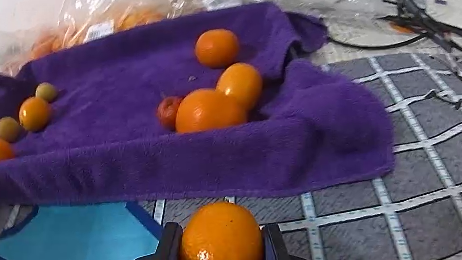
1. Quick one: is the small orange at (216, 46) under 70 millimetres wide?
Yes
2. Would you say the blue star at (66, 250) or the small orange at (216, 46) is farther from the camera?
That's the small orange.
